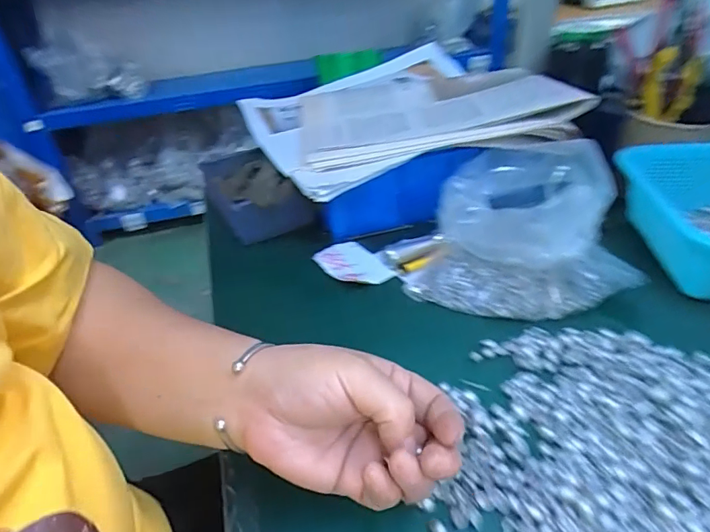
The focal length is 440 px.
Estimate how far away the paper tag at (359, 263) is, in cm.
44.5
